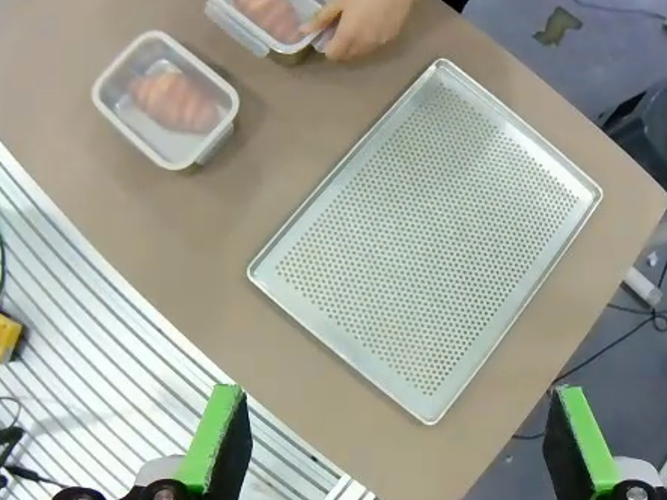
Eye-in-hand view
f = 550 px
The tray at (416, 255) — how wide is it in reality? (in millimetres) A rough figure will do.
roughly 408 millimeters
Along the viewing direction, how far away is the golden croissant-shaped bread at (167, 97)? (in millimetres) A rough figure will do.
roughly 652 millimeters
